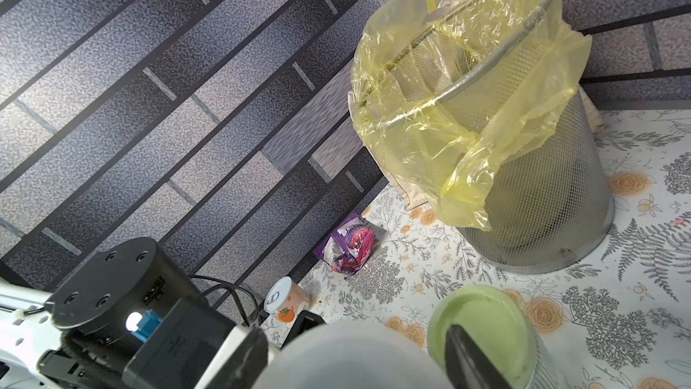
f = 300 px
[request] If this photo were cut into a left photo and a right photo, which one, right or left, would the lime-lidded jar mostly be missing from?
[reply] left
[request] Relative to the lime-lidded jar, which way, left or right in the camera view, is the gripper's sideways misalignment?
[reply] left
